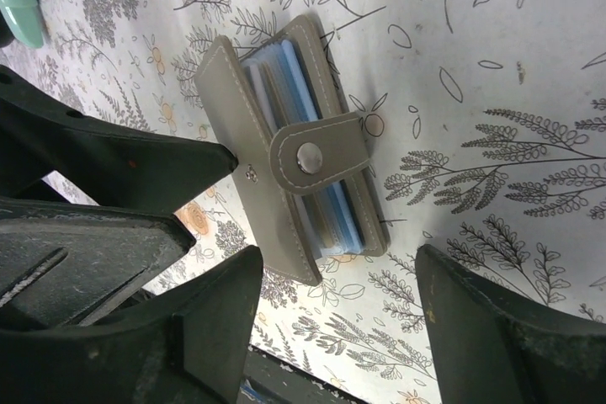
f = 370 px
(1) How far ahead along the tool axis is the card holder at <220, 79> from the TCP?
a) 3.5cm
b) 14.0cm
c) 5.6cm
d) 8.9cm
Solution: c) 5.6cm
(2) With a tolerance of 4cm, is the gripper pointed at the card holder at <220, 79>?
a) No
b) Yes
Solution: a) No
